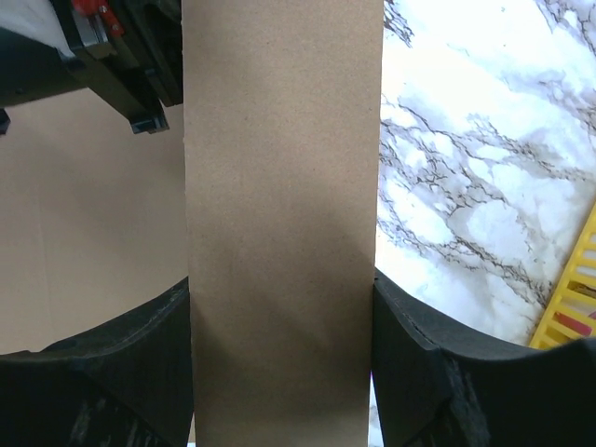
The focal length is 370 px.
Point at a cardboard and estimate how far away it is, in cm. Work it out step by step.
Position in the image: (282, 74)
Edge pixels: (188, 223), (374, 223)
Size in the image = 374 - 188 = 186 px
True size ≈ 5.7 cm
Depth = focal length * true size / size in the image = 370 * 5.7 / 186 = 11.3 cm
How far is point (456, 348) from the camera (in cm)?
6.6
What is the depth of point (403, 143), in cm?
30.0
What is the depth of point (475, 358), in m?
0.048
